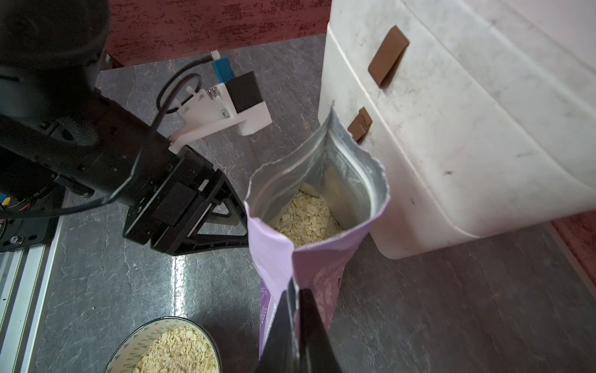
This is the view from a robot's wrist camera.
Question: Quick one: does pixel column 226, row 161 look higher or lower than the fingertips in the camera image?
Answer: higher

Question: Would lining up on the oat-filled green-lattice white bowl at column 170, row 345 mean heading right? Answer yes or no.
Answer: no

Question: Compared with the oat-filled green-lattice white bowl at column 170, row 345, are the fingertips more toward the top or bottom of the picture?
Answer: top

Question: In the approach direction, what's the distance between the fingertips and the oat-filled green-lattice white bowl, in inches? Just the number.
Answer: 2.6

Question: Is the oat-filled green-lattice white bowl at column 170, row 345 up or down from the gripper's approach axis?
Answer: down

